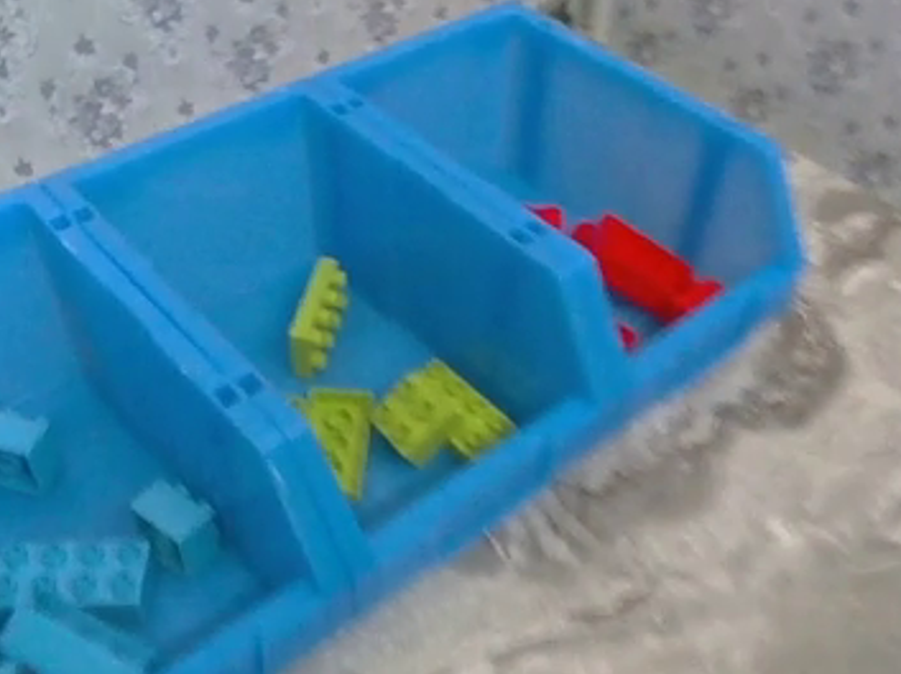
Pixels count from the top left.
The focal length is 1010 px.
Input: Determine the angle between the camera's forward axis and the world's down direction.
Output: 46°
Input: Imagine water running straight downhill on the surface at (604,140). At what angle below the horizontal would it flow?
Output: 89°
